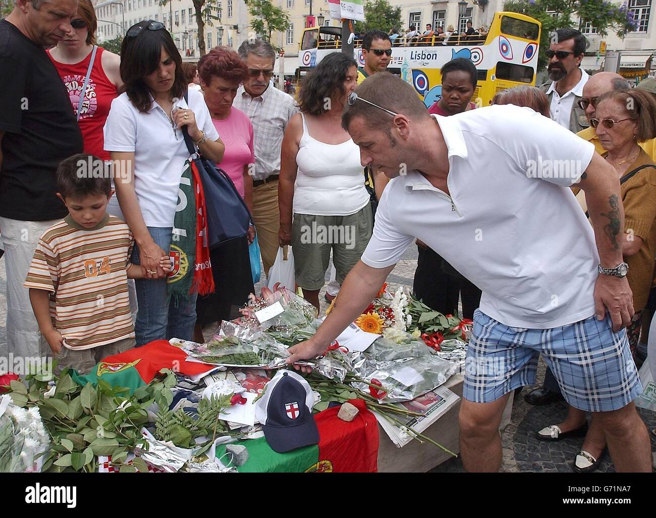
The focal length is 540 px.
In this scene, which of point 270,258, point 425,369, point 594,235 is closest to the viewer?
point 594,235

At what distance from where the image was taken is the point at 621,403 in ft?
6.68

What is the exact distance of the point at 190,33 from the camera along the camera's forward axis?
2292 inches

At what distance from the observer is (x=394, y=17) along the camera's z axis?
1508 inches

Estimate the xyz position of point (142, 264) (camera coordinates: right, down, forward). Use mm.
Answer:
(-953, 27, 2783)

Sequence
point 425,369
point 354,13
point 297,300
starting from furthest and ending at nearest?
point 354,13
point 297,300
point 425,369

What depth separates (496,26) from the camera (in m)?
15.1

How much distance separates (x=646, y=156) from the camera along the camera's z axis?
280cm

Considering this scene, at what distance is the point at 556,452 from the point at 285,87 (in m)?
29.3

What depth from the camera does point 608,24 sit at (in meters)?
26.3

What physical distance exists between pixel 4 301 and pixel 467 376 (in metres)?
4.39

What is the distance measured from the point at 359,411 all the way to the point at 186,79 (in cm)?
202

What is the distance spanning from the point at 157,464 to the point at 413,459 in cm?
120

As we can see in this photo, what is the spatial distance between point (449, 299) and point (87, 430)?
269 cm

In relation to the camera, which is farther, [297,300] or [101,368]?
[297,300]

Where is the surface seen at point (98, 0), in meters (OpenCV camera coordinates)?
(-33.34, -37.44, 78.56)

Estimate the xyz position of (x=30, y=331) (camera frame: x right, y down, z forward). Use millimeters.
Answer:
(-1562, 380, 2844)

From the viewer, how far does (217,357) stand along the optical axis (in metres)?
2.60

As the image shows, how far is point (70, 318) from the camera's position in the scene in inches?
103

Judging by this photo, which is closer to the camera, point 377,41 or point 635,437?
point 635,437

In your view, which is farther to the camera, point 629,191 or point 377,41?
point 377,41

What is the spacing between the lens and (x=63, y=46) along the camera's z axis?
3010 mm

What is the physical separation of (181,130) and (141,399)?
4.77 ft
